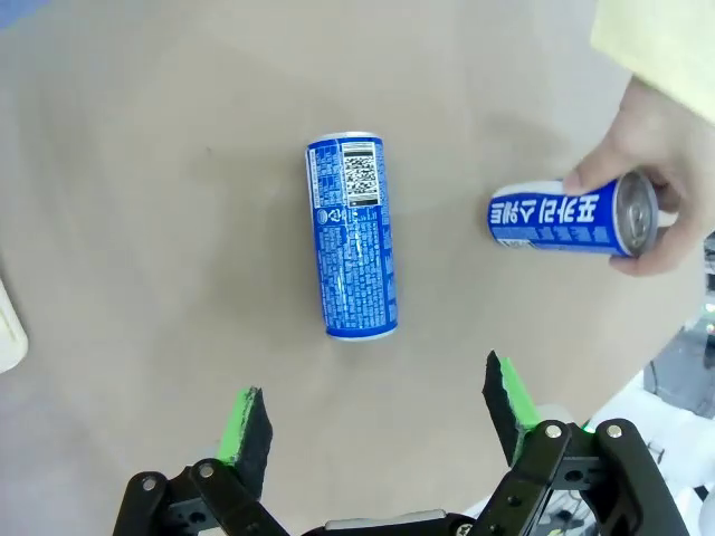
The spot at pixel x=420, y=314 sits 32 cm from the camera.
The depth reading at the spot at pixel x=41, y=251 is 23 cm.
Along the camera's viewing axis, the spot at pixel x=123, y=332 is 26 cm out.
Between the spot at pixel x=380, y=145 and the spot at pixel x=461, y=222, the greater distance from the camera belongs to the spot at pixel x=461, y=222.
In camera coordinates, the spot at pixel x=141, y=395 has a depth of 27 cm.
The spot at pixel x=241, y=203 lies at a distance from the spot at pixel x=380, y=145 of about 10 cm.
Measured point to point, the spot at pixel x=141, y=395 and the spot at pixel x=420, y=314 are 23 cm apart.
